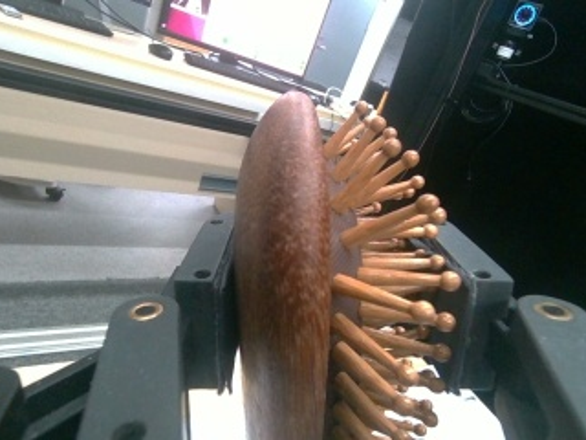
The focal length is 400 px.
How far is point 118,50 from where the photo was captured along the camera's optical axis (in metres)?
1.13

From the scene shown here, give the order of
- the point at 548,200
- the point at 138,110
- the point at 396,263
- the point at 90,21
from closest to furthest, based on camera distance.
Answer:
the point at 396,263
the point at 138,110
the point at 548,200
the point at 90,21

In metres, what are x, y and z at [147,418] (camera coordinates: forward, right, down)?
(0.049, -0.018, 0.025)

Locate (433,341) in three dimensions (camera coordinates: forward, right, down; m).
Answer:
(0.087, 0.031, 0.027)

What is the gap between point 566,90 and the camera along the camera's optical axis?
1121 millimetres

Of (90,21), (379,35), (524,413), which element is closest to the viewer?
(524,413)

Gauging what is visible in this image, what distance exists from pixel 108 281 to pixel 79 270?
0.357ft

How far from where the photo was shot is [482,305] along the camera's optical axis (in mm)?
79

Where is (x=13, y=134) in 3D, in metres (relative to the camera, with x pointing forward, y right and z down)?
(1.083, -0.779, -0.238)

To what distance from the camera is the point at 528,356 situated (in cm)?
6.5

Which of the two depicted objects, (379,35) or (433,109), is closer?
(433,109)

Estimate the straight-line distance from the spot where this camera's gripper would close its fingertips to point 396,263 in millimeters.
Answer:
26

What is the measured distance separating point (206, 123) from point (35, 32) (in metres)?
0.50

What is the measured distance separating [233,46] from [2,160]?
88.2cm

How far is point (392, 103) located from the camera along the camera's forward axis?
1.26 m

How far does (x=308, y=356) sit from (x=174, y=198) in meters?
2.07

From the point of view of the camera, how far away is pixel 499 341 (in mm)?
77

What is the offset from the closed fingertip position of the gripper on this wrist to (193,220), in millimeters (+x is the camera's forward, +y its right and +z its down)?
(1801, -491, -3)

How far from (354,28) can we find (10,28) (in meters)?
3.91

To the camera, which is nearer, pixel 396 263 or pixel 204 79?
pixel 396 263

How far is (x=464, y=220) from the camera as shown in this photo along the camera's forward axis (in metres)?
1.40

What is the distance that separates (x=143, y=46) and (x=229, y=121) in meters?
0.56

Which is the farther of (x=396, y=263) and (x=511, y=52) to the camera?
(x=511, y=52)

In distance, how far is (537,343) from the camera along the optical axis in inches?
2.49

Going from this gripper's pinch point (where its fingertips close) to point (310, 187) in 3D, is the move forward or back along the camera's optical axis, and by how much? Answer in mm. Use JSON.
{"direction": "back", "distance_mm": 41}

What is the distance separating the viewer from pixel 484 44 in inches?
47.71

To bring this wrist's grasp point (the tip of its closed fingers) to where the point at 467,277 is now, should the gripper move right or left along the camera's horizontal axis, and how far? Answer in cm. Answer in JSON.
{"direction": "right", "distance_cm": 2.8}
